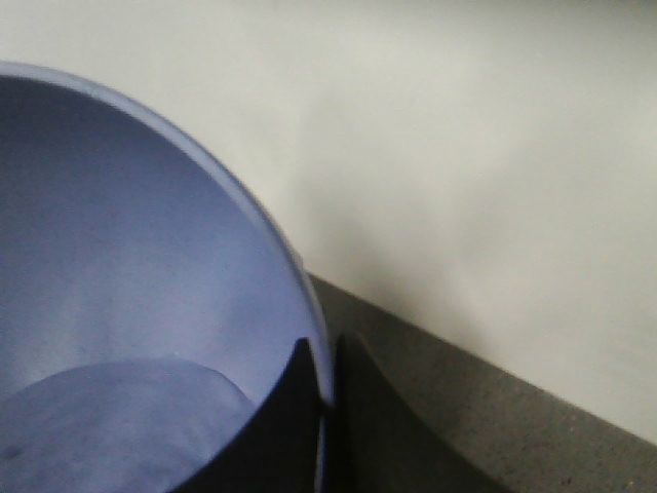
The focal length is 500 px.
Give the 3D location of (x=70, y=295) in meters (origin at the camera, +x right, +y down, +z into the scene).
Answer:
(-0.078, 0.018, 0.151)

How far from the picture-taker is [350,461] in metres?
0.079

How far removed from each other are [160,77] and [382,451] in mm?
454

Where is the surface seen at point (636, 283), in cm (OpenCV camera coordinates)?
(17.8, 2.8, 29.6)

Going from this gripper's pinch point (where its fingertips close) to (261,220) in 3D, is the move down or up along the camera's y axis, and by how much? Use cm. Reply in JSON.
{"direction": "up", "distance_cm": 3.6}

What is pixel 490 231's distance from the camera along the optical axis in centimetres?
33.7

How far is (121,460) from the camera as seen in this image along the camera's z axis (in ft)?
0.471

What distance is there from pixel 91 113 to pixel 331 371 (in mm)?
83

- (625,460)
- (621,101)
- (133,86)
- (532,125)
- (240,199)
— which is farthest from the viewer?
(133,86)

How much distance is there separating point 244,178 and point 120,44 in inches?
6.51

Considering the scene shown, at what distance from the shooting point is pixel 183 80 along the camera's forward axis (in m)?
0.439

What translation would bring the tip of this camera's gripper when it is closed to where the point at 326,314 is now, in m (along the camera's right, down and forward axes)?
(-0.006, 0.037, 0.323)

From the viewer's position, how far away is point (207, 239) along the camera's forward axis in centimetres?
13.9

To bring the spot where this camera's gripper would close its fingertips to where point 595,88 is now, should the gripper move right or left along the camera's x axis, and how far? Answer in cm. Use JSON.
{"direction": "right", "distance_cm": 13.0}

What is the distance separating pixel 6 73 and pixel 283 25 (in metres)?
0.258

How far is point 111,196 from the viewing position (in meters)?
0.139

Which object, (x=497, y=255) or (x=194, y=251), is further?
(x=497, y=255)

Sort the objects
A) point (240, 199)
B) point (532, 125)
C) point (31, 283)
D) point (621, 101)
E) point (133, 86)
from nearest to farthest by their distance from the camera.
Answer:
point (240, 199) < point (31, 283) < point (621, 101) < point (532, 125) < point (133, 86)

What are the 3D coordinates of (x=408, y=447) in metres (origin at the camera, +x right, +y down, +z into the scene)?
(0.011, 0.030, 0.071)

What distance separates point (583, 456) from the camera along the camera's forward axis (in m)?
0.334

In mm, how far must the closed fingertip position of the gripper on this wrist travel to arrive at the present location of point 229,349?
43

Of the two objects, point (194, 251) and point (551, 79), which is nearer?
point (194, 251)

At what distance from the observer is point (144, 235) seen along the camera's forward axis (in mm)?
144

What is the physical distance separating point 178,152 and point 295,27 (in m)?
0.242

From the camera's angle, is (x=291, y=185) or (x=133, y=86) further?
(x=133, y=86)

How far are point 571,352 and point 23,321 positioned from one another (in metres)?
0.332

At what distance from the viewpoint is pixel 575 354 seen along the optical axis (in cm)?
35.1
